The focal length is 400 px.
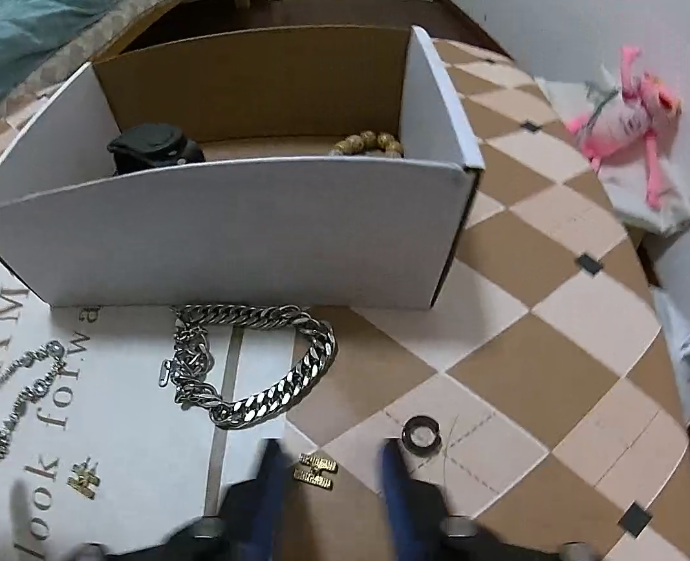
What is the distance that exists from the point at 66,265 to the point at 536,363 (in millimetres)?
190

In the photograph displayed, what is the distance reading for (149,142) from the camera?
0.134 m

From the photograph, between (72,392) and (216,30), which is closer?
(72,392)

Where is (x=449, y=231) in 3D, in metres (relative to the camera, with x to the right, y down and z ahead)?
(0.032, -0.015, 0.119)

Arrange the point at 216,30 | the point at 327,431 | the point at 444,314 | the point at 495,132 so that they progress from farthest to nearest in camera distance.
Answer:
1. the point at 216,30
2. the point at 495,132
3. the point at 444,314
4. the point at 327,431

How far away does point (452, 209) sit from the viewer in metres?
0.110

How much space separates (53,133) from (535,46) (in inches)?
54.29

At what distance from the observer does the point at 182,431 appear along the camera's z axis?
12.6 centimetres

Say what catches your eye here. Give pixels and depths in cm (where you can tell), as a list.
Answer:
- white cardboard box [231, 232]: 12.0 cm
- heavy silver chain [264, 362]
- thin crystal bracelet [17, 388]
- dark ring [421, 434]
- gold earring [85, 479]: 11.2 cm
- pink plush toy [625, 116]: 58.3 cm

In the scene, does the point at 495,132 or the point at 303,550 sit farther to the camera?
the point at 495,132

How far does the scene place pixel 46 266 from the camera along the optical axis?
12.9 cm

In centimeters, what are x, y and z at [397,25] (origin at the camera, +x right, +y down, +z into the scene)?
(24.7, -120.4, 157.7)

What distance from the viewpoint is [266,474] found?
9.5 cm

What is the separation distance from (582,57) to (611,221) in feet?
3.184

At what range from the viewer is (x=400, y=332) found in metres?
0.150

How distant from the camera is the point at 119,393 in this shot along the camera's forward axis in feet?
0.438

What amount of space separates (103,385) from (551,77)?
1316 mm

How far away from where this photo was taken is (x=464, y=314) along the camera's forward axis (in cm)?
15.5
